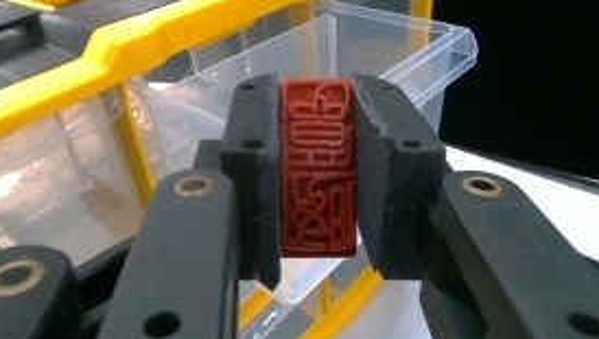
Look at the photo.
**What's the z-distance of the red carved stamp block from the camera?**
0.106 m.

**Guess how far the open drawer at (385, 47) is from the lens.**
0.238 m.

